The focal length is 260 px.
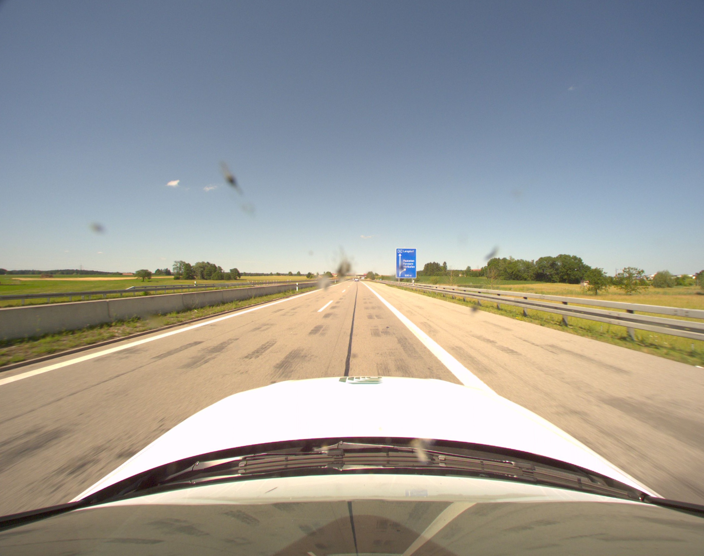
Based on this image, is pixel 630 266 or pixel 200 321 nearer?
pixel 200 321

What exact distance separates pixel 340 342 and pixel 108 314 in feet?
25.5

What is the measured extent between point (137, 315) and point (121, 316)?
0.55 metres

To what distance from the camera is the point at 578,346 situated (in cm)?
569

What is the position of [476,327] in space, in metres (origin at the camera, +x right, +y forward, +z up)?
(3.62, 7.96, -1.52)

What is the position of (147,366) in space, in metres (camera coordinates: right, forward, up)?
(-3.84, 4.82, -1.63)

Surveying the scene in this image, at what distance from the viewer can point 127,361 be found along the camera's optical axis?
17.0ft

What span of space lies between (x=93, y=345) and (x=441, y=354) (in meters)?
8.36

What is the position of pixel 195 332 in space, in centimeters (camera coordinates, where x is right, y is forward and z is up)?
(-488, 797, -168)

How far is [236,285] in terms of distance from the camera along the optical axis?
45193 mm

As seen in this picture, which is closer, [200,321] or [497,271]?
[200,321]

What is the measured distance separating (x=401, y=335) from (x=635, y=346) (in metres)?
4.97

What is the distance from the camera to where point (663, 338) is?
6401 mm

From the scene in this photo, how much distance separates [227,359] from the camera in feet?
17.0

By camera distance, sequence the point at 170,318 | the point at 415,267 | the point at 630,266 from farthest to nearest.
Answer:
the point at 630,266
the point at 415,267
the point at 170,318

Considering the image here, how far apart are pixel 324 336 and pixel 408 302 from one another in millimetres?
10402

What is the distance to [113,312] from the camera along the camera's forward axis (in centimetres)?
861

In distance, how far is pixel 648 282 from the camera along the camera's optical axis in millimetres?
64394

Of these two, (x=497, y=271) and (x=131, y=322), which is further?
(x=497, y=271)

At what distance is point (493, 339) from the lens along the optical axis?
6385 millimetres

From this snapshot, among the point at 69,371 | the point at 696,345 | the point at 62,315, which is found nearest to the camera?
the point at 69,371

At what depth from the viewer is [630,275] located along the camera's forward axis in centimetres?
6726

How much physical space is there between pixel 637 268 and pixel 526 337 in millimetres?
87729
